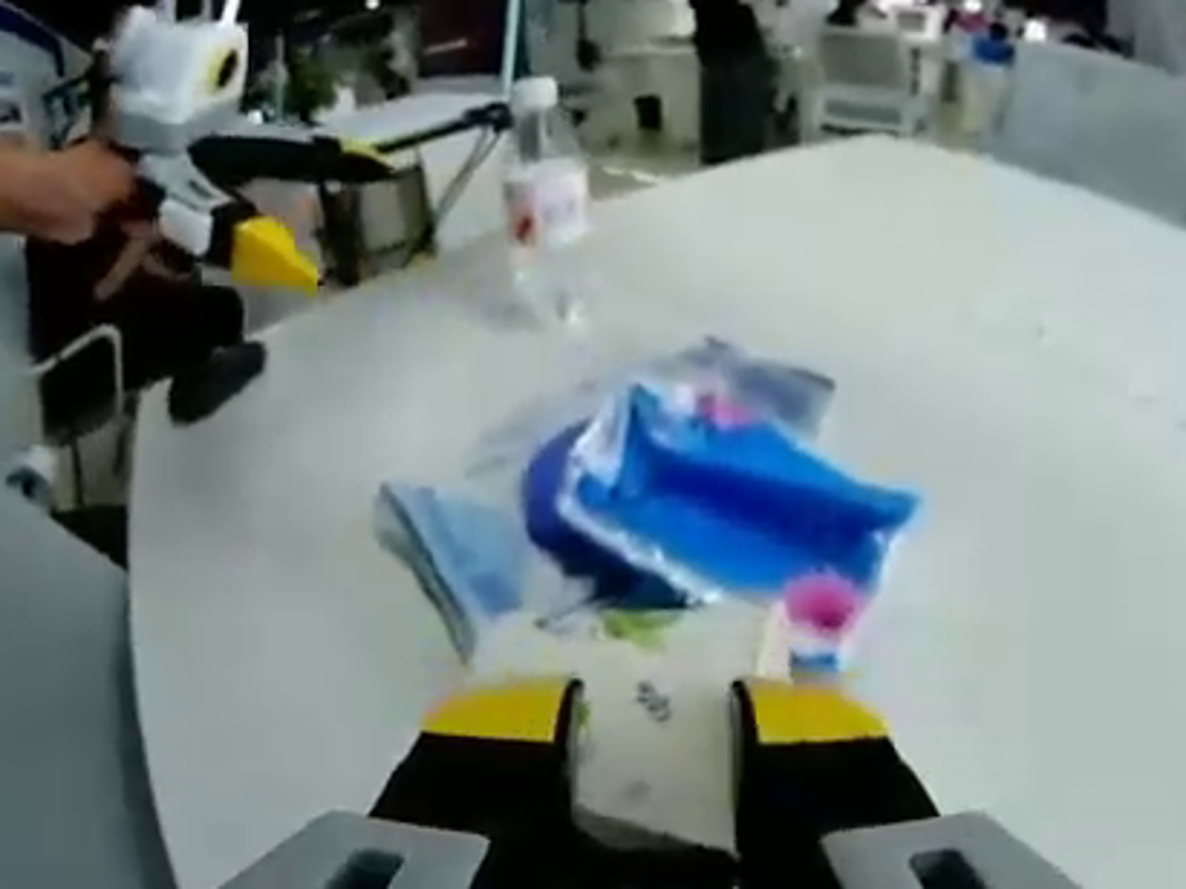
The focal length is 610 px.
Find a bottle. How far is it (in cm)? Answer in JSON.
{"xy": [543, 186], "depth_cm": 38.3}
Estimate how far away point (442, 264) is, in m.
0.583
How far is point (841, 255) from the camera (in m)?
0.521
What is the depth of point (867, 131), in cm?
251.7
